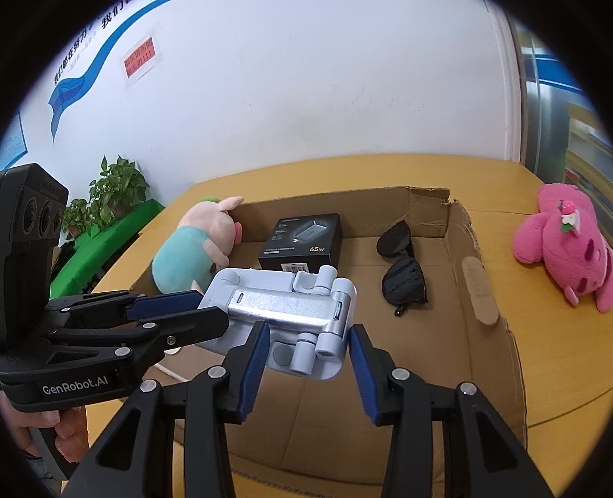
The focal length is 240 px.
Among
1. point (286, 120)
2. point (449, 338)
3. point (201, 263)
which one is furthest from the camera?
point (286, 120)

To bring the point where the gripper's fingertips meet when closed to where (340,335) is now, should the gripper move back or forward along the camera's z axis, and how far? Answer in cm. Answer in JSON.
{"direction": "back", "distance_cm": 2.1}

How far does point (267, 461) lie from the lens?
0.155 m

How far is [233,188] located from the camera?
2.420ft

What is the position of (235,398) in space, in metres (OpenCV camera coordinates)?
(-0.024, 0.044, 0.066)

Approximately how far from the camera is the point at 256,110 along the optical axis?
2.297ft

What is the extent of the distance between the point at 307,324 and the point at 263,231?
1.057ft

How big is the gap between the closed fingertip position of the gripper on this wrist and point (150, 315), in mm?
109

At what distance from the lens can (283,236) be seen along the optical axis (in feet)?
1.100

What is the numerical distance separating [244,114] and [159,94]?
45.7cm

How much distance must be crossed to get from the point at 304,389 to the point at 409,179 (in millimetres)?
523

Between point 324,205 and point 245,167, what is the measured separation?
2.170ft

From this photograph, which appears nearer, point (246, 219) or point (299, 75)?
point (246, 219)

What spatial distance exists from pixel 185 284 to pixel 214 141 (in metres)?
0.784

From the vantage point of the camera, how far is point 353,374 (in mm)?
209

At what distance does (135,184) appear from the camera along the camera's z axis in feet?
3.026

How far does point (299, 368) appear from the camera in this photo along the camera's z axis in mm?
105

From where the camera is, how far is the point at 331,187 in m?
0.556

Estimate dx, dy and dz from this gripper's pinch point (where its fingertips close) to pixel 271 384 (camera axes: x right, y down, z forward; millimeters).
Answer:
(-38, 87, 89)

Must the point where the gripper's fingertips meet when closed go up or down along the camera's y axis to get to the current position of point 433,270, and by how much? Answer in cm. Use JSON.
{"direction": "up", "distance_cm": 2.8}

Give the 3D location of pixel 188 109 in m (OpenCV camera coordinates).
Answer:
(-0.491, -0.636, 0.719)

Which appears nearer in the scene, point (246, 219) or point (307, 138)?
point (246, 219)

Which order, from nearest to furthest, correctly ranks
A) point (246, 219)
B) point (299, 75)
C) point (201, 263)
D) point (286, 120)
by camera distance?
point (201, 263) → point (246, 219) → point (299, 75) → point (286, 120)

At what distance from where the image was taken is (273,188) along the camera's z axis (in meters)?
0.644

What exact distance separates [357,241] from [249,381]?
313mm

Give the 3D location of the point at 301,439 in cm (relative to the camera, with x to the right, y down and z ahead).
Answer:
(-0.6, 15.7, 16.9)

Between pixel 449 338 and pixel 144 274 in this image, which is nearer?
pixel 449 338
